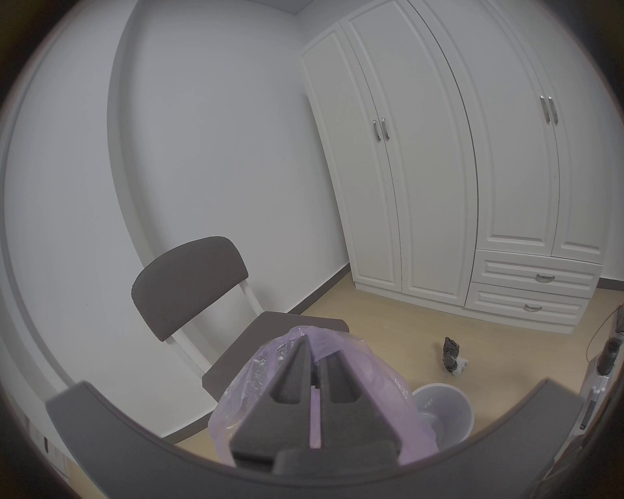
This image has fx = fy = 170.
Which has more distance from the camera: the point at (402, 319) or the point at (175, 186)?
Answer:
The point at (402, 319).
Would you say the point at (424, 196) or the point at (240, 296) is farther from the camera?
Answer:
The point at (240, 296).
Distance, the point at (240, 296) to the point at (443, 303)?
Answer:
1199 millimetres.
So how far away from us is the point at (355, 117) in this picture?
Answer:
726 millimetres.
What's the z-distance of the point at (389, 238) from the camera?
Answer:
925 millimetres.
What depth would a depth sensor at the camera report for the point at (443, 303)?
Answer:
819 millimetres.
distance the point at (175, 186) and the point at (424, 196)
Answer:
1188 millimetres.
